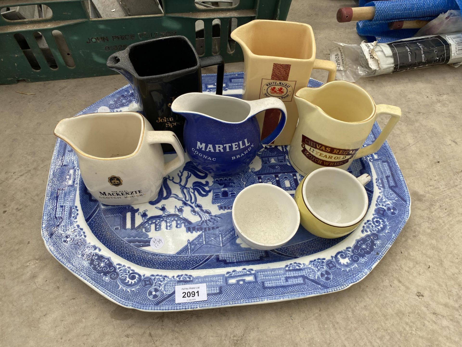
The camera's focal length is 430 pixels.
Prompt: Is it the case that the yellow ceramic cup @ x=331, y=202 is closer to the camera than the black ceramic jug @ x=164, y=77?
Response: No

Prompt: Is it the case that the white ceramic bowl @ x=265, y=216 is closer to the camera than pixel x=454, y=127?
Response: Yes

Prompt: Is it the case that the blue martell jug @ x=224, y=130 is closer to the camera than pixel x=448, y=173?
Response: Yes

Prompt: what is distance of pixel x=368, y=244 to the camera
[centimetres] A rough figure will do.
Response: 53 cm

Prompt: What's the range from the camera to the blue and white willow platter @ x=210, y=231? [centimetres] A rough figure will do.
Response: 55 cm

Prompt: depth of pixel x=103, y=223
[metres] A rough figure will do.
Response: 0.55 m

